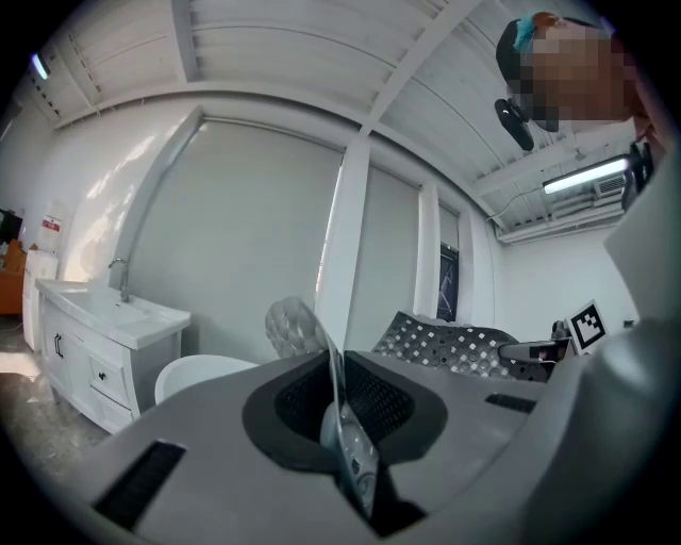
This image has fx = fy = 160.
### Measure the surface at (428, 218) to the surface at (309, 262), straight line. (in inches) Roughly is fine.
approximately 54 in

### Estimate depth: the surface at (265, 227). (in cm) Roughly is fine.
approximately 110 cm

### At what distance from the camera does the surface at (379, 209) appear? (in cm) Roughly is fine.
approximately 150 cm

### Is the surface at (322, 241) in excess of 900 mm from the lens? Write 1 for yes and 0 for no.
1

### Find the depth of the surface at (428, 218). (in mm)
approximately 1596 mm

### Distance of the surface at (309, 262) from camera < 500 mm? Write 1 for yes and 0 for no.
0

